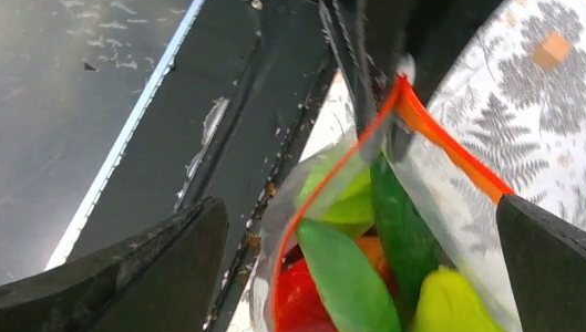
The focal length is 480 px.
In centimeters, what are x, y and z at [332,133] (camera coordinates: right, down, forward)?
(3.7, -3.0, 43.2)

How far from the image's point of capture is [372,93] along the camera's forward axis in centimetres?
19.0

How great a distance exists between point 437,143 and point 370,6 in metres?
0.067

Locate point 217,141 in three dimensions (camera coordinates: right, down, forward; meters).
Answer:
(-0.062, -0.022, 0.422)

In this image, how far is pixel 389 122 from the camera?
20.2cm

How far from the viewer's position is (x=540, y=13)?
47.5 cm

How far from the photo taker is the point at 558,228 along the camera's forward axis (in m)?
0.102

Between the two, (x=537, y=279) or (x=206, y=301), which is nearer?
(x=537, y=279)

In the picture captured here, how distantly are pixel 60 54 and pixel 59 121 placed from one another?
0.059m

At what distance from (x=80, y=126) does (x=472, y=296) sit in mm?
333

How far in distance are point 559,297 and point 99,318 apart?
90 millimetres

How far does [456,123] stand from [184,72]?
25.3 cm

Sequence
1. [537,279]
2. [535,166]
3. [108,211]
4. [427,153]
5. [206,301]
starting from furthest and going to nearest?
[535,166] → [108,211] → [427,153] → [206,301] → [537,279]

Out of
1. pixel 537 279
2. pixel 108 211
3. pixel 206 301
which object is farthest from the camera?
pixel 108 211

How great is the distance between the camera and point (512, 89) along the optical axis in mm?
453

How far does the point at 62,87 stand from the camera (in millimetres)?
425

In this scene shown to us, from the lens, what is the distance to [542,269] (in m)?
0.107

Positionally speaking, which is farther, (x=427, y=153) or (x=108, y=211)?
(x=108, y=211)

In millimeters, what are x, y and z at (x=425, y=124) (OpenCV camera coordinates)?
(54, -17, 189)

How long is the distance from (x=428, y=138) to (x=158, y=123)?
11.14 inches

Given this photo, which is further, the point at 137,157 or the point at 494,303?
the point at 137,157

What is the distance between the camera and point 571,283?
90mm

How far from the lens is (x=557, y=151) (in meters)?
0.441
